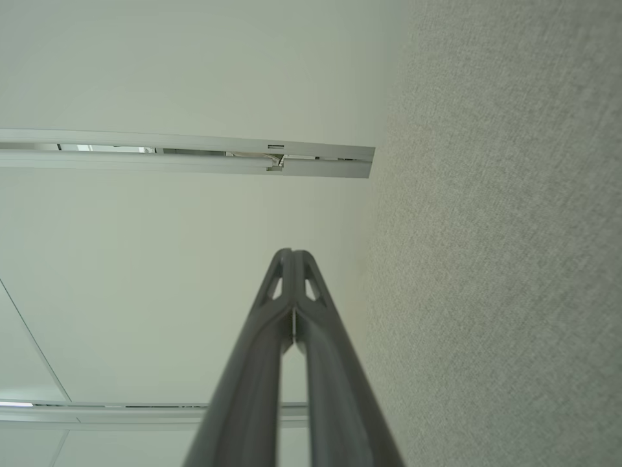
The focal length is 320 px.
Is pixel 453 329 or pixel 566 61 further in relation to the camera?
pixel 453 329

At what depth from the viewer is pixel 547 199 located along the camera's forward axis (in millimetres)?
154

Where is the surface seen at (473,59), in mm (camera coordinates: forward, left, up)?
(208, -103, 110)

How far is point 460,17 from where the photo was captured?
22.4cm

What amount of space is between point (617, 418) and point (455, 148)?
0.162m

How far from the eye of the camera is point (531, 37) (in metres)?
0.164

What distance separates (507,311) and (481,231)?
0.047m

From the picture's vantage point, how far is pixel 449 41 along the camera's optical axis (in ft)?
0.775

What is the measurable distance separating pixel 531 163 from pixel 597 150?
0.102 feet

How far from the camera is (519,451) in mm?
167

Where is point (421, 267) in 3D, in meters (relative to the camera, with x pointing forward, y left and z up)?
(0.262, -0.087, -0.027)

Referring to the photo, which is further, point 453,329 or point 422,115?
point 422,115

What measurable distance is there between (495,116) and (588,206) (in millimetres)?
76

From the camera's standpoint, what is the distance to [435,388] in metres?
0.239

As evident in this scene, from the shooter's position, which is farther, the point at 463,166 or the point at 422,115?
the point at 422,115

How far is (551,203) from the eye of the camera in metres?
0.152

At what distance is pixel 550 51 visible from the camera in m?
0.153

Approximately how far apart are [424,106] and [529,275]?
16.5cm

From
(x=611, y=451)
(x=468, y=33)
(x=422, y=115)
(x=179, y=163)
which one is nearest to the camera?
(x=611, y=451)

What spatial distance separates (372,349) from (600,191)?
0.281 metres

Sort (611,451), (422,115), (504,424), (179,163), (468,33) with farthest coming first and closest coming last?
(179,163) → (422,115) → (468,33) → (504,424) → (611,451)

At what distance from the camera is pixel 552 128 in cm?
15.2

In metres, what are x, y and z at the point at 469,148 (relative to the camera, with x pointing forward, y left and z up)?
(0.209, -0.099, 0.053)
